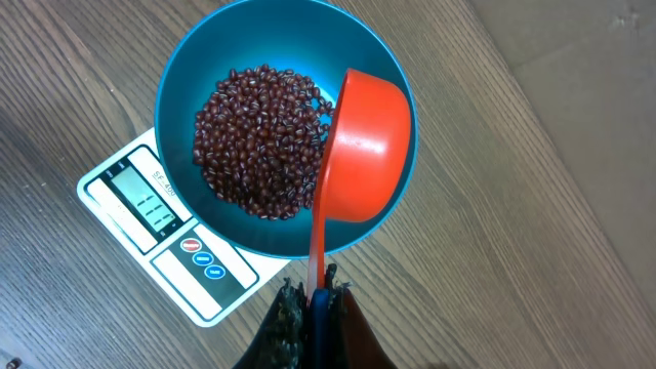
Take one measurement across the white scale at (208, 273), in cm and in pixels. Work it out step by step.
Real size: about 15.2 cm
Edges: (112, 156), (247, 298)
Size in pixels = sqrt((247 - 112)^2 + (298 - 156)^2) = 196 px
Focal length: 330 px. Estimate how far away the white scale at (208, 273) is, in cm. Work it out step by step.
Depth = focal length * real size / size in pixels = 330 * 15.2 / 196 = 25.6 cm
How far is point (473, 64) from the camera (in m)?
0.383
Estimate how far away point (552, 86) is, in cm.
37.7
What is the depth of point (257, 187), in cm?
24.6
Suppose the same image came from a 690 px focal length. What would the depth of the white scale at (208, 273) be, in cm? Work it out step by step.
Depth = focal length * real size / size in pixels = 690 * 15.2 / 196 = 53.5 cm
